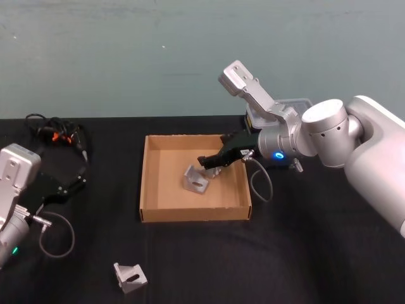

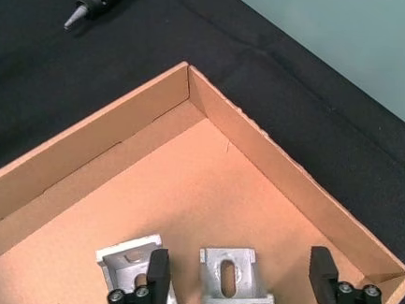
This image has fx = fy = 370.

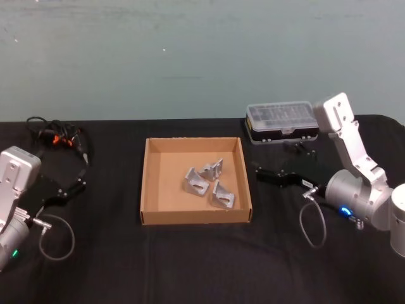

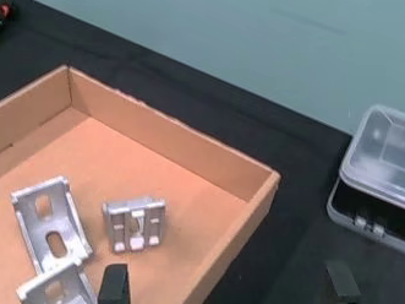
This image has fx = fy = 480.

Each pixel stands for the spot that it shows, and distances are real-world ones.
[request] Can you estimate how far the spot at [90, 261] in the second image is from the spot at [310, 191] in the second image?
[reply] 14 cm.
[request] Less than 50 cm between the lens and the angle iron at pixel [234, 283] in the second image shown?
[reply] Yes.
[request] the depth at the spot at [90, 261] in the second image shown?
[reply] 24 cm.
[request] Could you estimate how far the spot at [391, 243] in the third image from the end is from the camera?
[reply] 25 cm.
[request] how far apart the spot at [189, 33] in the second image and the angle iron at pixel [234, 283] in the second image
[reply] 22 cm.
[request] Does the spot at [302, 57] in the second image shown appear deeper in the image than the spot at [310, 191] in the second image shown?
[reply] Yes.
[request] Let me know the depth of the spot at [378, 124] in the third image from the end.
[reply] 29 cm.
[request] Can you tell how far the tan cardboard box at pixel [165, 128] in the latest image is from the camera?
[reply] 36 cm.
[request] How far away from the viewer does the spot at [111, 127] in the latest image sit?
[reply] 40 cm.
